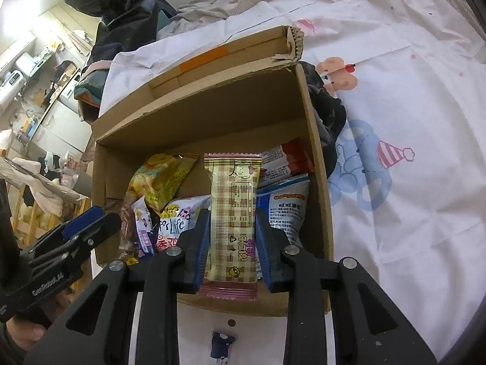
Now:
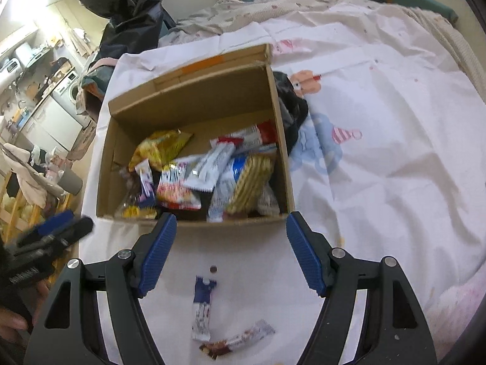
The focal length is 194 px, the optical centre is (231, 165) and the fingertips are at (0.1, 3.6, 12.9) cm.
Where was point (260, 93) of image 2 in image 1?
[285, 100]
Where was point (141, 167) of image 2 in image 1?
[136, 209]
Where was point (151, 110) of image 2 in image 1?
[145, 128]
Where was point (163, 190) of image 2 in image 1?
[163, 245]
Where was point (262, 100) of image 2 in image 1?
[288, 108]
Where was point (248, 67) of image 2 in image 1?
[270, 67]
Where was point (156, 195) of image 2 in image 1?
[155, 251]
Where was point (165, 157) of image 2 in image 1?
[165, 193]
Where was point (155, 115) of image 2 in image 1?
[151, 134]
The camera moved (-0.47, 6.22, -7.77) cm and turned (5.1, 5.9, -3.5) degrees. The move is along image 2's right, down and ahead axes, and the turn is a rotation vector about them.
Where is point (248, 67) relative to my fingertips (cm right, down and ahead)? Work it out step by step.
In image 1: (270, 67)
Lens distortion: too large to triangulate
Depth ≈ 21.9 cm
Right of the camera ≈ 2.2 cm
Down from the camera ≈ -12.2 cm
Offset = (right, down, depth) − fingertips = (2.2, -12.2, 21.9) − (0.1, 3.6, 12.9) = (2.1, -15.8, 9.0) cm
Would closing now pinch that exact spot? no
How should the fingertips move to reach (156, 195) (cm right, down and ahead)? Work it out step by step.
In image 1: (155, 251)
Lens distortion: too large to triangulate
Depth ≈ 24.6 cm
Right of the camera ≈ -10.1 cm
Down from the camera ≈ 4.1 cm
Offset = (right, down, depth) − fingertips = (-10.1, 4.1, 24.6) − (0.1, 3.6, 12.9) = (-10.2, 0.5, 11.7) cm
Would closing now pinch that exact spot? no
